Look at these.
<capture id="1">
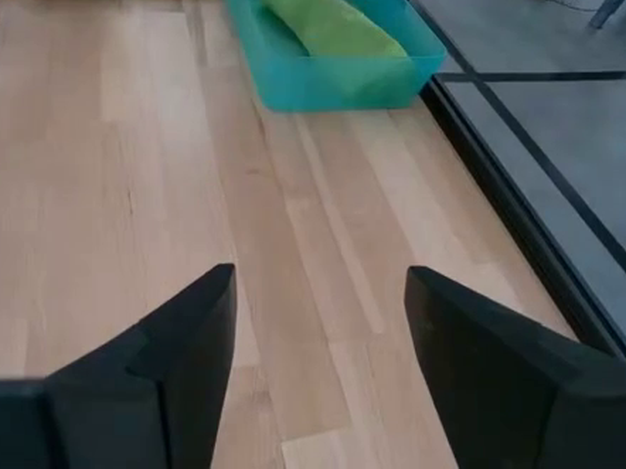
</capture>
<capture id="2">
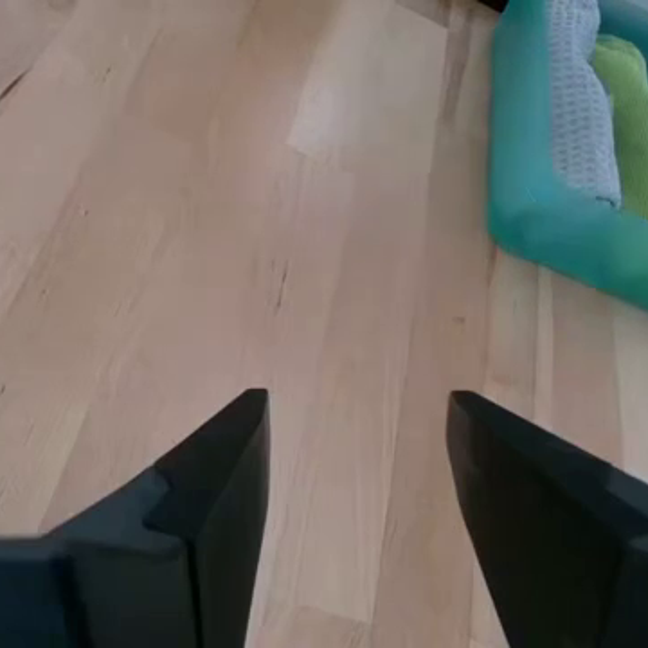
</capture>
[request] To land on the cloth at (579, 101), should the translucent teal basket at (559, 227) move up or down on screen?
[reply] up
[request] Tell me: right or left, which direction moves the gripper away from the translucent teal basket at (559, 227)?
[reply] left
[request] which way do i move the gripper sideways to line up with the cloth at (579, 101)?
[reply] right
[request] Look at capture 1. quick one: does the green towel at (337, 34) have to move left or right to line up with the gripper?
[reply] left
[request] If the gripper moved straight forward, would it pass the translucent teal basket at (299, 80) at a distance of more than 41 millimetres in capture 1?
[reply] Nope.
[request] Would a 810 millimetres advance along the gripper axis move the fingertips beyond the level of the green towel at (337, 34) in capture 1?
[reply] Yep.
